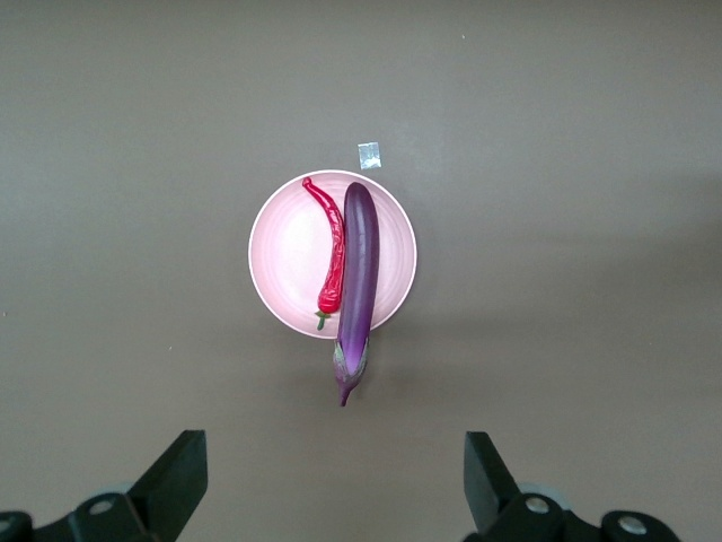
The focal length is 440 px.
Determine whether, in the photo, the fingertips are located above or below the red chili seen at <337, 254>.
In the photo, the fingertips are below the red chili seen at <337, 254>.
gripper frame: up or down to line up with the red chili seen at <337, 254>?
In the gripper frame, the vertical direction toward the red chili seen at <337, 254> is up.
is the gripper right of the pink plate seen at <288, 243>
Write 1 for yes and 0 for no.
1
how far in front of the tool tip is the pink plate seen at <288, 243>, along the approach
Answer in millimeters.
For the fingertips to be even with the pink plate seen at <288, 243>, the arm must advance 368 millimeters.
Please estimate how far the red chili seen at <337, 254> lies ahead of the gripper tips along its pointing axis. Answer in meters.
In the gripper's forward direction, the gap from the tips to the red chili seen at <337, 254> measures 0.350 meters.
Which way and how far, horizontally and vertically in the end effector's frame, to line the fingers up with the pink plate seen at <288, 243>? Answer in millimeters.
To center the pink plate seen at <288, 243> on the tool axis, the gripper moves 82 millimeters left and 69 millimeters up.
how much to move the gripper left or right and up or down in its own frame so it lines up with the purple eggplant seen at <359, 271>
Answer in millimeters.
To line the gripper up with the purple eggplant seen at <359, 271> in its own frame, it should move 4 millimeters right and 40 millimeters up.
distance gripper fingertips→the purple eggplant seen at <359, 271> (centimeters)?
Distance from the claw tips to the purple eggplant seen at <359, 271> is estimated at 31.4 centimeters.
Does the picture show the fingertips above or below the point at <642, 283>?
The fingertips appear below the point at <642, 283> in the picture.
